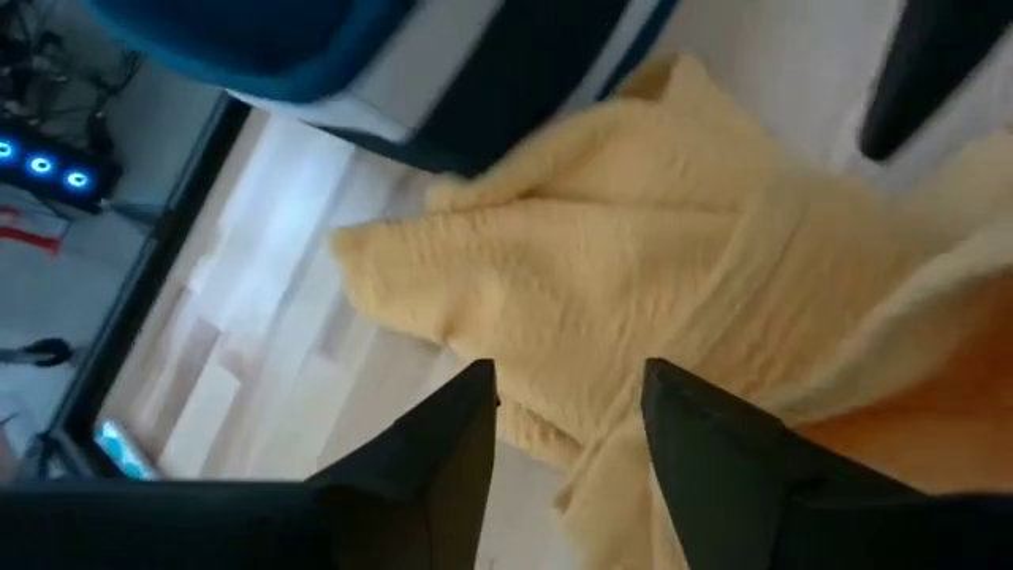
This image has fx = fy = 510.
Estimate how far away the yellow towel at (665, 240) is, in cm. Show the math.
Real size ≈ 13.6 cm
Endpoints: (573, 119), (803, 420)
Apparent size = √((803 - 573)² + (420 - 119)²) = 379 px
Depth = focal length × real size / apparent size = 510 × 13.6 / 379 = 18.3 cm
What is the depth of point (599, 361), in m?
0.192
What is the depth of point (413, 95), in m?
0.162
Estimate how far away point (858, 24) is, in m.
0.209
